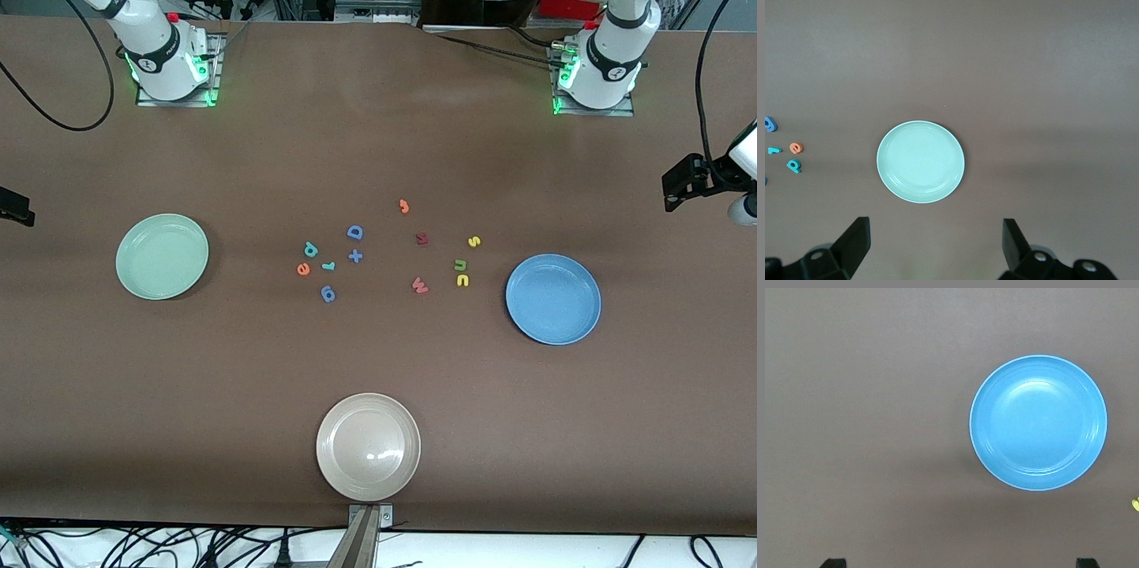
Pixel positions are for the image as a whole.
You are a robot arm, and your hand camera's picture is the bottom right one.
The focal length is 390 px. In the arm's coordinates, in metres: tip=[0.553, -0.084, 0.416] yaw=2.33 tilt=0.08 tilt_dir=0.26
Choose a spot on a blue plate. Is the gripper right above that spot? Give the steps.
Blue plate: pixel (1038, 422)
Going straight down, the gripper lands at: (990, 418)
Offset right in the picture: about 0.070 m
Offset up in the picture: about -0.007 m
Picture right, in the arm's axes = (cos(yaw), sin(yaw)) = (cos(2.33), sin(2.33)) = (-0.688, 0.725)
Picture up, in the arm's axes = (-sin(yaw), cos(yaw)) = (-0.725, -0.688)
Move = offset right * picture right + offset up * picture up = 0.070 * (-0.688, 0.725) + (-0.007) * (-0.725, -0.688) = (-0.043, 0.056) m
Goal = tip + move = (0.553, -0.084) + (-0.043, 0.056) = (0.510, -0.028) m
Length of the move = sqrt((-0.043)^2 + 0.056^2) = 0.071 m
Lined up (within 0.02 m)? 0.071 >= 0.02, so no
